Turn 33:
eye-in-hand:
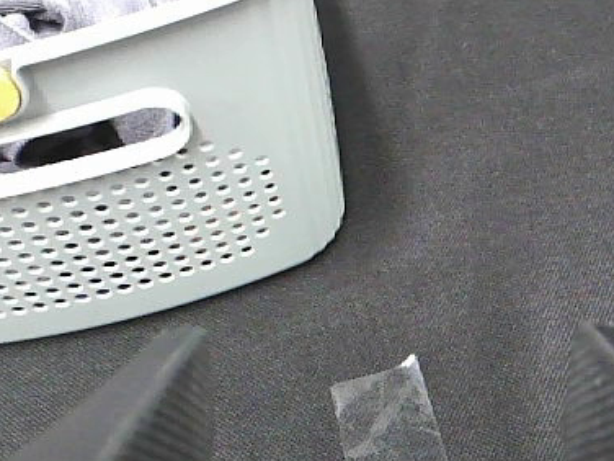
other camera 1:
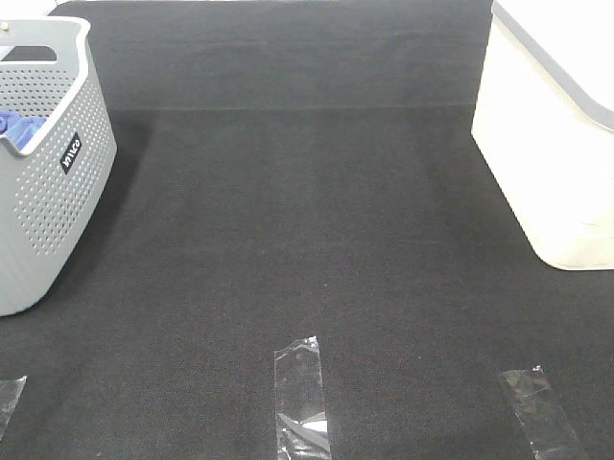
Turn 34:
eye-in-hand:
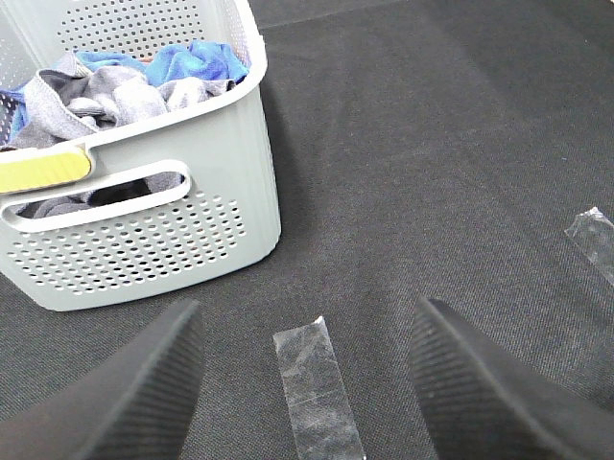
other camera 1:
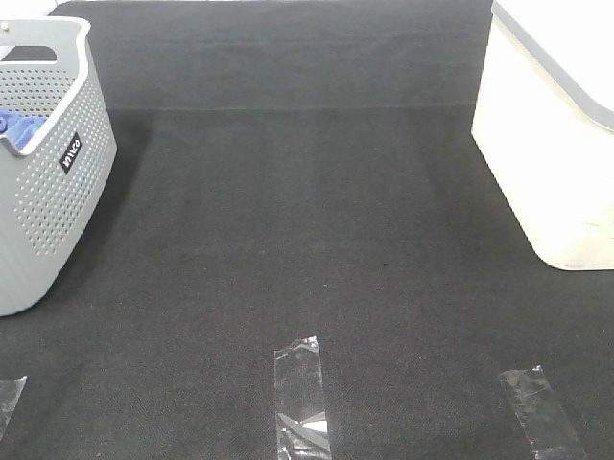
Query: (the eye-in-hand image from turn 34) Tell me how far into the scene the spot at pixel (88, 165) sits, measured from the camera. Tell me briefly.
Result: 28.0 centimeters.
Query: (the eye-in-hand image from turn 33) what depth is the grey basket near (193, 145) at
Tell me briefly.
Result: Depth: 33.9 centimeters.
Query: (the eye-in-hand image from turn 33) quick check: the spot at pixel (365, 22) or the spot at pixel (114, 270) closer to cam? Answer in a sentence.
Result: I'd say the spot at pixel (114, 270).
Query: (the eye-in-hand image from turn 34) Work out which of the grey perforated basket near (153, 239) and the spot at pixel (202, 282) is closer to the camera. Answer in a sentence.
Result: It looks like the grey perforated basket near (153, 239) is nearer.
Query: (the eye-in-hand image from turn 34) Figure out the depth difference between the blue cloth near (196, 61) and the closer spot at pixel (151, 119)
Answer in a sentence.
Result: The blue cloth near (196, 61) sits 21.6 centimeters further back.
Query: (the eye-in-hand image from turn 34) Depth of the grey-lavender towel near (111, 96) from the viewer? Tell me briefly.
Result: Depth: 43.5 centimeters.
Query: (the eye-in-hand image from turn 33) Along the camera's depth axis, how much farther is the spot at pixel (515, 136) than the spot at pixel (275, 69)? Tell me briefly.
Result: Just about 14.4 centimeters.
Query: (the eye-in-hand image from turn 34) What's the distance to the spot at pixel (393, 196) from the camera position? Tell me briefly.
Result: Approximately 47.3 centimeters.
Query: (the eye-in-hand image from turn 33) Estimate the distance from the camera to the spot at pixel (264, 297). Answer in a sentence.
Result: I'd estimate 43.3 centimeters.
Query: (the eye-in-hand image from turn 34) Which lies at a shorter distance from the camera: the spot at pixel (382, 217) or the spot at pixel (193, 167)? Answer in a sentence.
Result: The spot at pixel (193, 167) is nearer the lens.
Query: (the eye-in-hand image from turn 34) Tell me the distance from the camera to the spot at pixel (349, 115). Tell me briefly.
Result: Approximately 56.0 centimeters.
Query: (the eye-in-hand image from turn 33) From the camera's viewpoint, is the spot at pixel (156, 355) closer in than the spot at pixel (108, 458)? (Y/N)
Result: N
